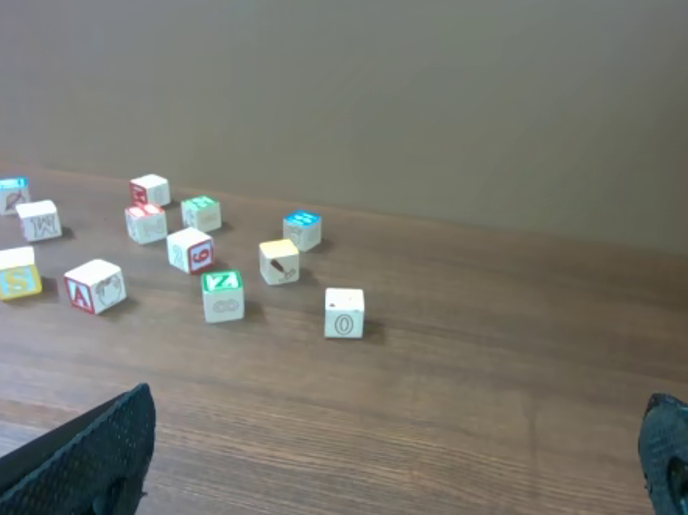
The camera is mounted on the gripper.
Prompt: Left or right: which way must the jaws travel to line up with the yellow-faced cube at (14, 263)?
Response: left

Prompt: How far forward of the tool tip is the yellow-faced cube at (14, 263), along the tool axis? A rough figure will do.
Response: 11 inches in the pointing direction.

